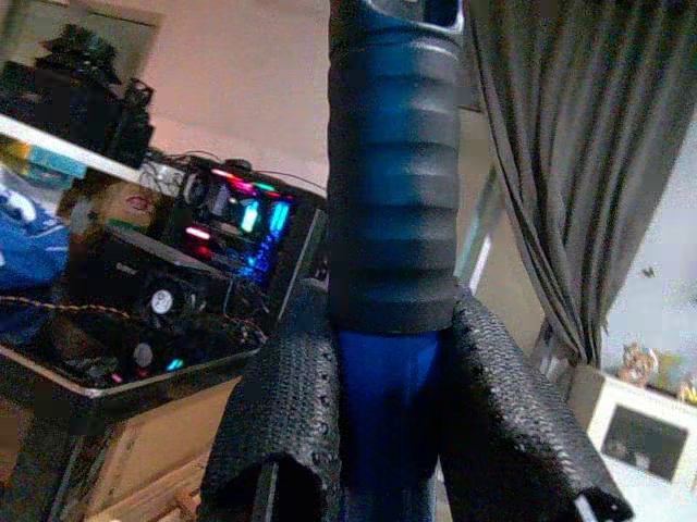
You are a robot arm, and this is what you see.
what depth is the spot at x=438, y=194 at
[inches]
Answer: 3 in
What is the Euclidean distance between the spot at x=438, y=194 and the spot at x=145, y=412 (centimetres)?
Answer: 84 cm
